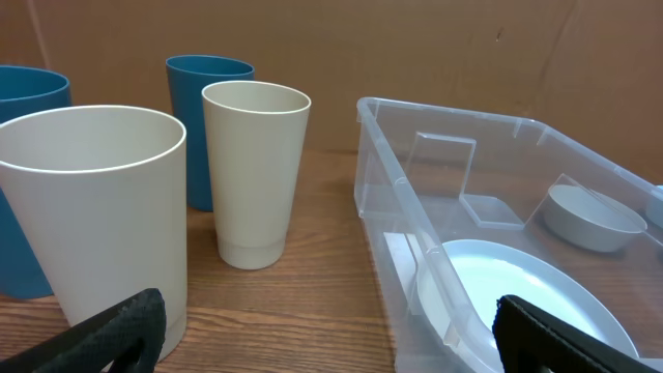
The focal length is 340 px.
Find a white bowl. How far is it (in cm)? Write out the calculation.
Pixel: (595, 223)
Opposite edges: (547, 202), (633, 238)
Span in the image = √((633 - 547)² + (238 - 202)²) = 93 px
True span ≈ 11.1 cm
Depth = focal length × true span / span in the image = 340 × 11.1 / 93 = 40.6 cm
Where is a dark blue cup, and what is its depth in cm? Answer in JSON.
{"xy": [199, 77], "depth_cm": 31.4}
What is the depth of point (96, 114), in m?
0.20
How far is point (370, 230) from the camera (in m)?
0.39
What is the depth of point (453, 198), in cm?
52.0
